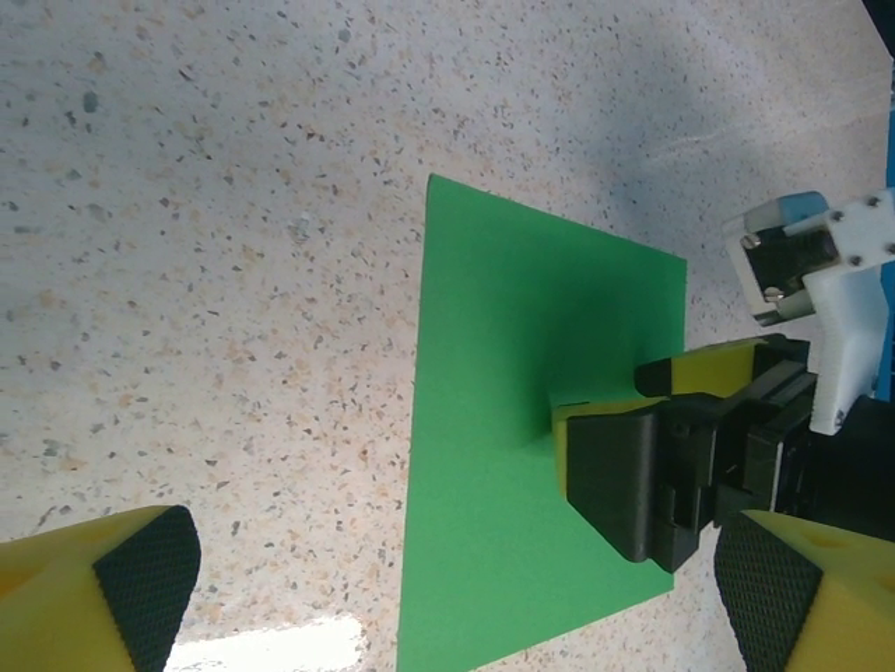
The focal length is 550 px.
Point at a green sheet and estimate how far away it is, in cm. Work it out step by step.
Pixel: (541, 307)
Endpoints: (532, 645), (560, 218)
Apparent size = sqrt((560 - 532)**2 + (645 - 218)**2) = 428 px
True size ~ 19.6 cm
Depth = focal length * true size / apparent size = 550 * 19.6 / 428 = 25.2 cm
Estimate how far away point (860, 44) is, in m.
0.549
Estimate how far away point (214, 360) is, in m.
0.161
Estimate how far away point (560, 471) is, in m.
0.221
